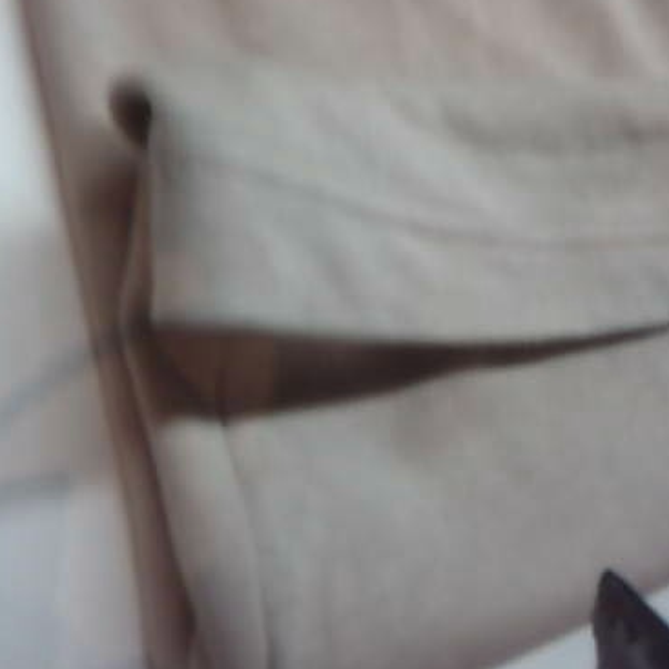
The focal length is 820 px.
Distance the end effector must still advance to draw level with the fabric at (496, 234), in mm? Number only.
90
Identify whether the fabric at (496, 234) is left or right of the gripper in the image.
right
